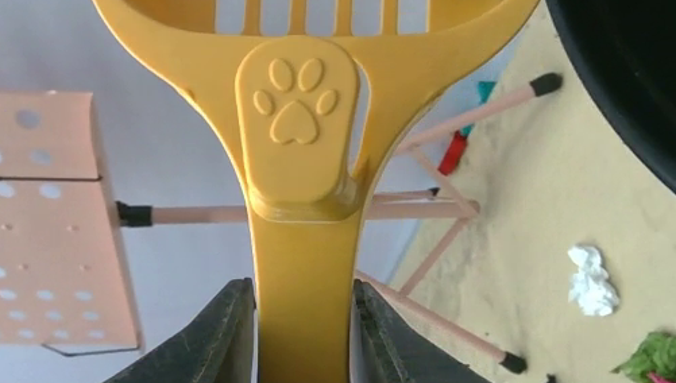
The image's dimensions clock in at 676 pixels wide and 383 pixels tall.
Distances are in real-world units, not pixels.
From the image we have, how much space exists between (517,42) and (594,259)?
0.846 feet

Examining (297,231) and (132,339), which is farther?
(132,339)

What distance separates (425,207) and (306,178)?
622mm

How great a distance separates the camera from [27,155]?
1.648 ft

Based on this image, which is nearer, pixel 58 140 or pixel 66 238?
pixel 58 140

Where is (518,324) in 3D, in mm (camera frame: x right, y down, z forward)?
(204, 150, 665)

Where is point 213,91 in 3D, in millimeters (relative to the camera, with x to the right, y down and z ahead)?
(-26, -21, 120)

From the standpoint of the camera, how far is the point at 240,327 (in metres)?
0.11

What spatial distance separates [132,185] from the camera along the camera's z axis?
0.78 m

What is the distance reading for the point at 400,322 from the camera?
4.33 inches

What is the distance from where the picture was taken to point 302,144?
0.357 ft

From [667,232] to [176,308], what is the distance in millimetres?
824

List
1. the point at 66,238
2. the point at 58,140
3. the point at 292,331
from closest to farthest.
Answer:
the point at 292,331 → the point at 58,140 → the point at 66,238

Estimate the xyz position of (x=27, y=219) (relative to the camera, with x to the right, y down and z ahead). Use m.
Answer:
(-0.303, 0.027, 0.555)

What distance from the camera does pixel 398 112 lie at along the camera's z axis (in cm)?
12.2

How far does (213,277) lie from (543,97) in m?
0.62

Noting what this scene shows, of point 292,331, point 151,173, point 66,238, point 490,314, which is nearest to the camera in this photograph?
point 292,331

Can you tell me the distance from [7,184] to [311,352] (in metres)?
0.51

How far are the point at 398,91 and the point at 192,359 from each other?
2.66 inches

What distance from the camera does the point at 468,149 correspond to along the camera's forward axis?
2.541ft

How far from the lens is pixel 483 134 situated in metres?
0.74

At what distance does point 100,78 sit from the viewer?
2.104 feet

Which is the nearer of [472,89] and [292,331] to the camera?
[292,331]
